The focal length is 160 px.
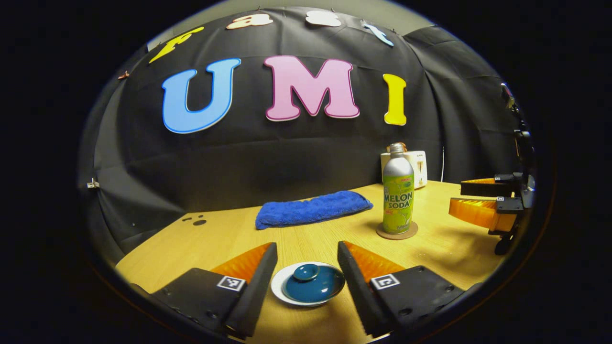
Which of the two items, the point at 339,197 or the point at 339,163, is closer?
the point at 339,197

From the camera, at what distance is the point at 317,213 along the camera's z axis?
41.7 cm

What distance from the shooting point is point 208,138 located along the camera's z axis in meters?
0.465

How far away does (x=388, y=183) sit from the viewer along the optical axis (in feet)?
0.875

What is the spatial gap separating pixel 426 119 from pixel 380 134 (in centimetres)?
42.4

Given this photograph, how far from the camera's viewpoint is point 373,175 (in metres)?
0.707

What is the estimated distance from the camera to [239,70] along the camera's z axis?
42.2 cm

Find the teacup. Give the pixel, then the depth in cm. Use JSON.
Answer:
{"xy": [308, 284], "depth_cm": 9.2}

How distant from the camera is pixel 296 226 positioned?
394 mm

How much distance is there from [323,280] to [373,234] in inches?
9.21

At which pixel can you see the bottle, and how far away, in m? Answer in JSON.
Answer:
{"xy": [398, 194], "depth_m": 0.253}

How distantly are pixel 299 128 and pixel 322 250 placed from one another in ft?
1.557

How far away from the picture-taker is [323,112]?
570 millimetres

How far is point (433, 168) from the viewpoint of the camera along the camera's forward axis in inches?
30.37

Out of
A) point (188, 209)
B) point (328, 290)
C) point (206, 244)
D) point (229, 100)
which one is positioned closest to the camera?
point (328, 290)

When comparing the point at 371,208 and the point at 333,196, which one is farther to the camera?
the point at 333,196

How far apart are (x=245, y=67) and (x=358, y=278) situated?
71.9 cm

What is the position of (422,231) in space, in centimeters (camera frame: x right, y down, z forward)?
(24.2, 13.7, 24.1)

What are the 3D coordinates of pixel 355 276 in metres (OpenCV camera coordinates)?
(0.030, 0.075, 0.077)
